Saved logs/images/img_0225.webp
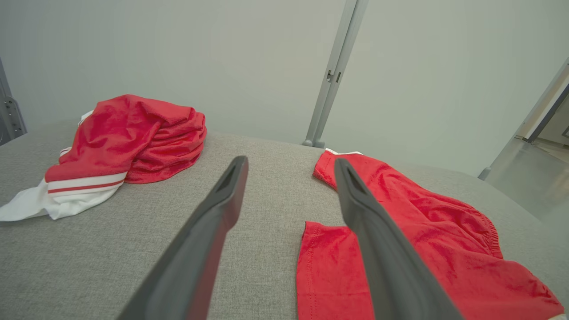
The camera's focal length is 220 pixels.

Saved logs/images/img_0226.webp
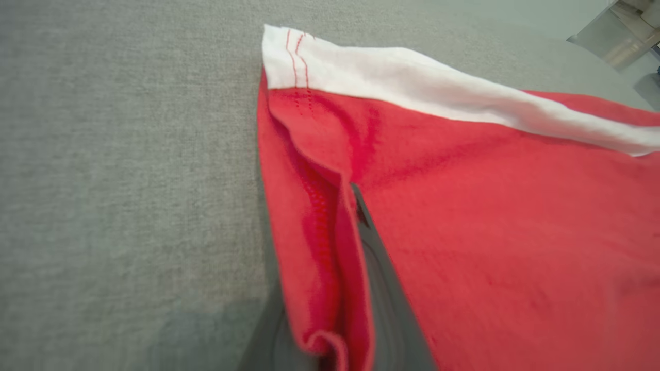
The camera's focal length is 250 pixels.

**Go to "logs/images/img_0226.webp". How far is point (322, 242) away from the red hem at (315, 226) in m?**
Roughly 0.005 m.

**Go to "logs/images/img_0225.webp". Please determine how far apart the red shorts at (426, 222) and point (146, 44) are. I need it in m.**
About 0.752 m, straight-line.

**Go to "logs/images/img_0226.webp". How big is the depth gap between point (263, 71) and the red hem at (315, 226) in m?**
It's 0.035 m farther away.

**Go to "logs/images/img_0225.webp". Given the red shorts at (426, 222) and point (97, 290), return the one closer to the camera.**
Point (97, 290) is closest.

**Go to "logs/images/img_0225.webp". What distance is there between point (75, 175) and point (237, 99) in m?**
About 0.521 m, straight-line.

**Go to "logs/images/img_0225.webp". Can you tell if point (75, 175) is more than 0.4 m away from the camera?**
no

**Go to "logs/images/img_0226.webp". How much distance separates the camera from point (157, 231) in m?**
I'd say 0.075 m.

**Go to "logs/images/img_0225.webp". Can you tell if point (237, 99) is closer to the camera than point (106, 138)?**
no

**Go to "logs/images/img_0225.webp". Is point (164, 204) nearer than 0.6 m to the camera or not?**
yes

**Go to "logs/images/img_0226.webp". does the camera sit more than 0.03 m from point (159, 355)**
yes

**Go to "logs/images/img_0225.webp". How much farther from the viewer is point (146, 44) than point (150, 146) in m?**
Around 0.303 m, I think.

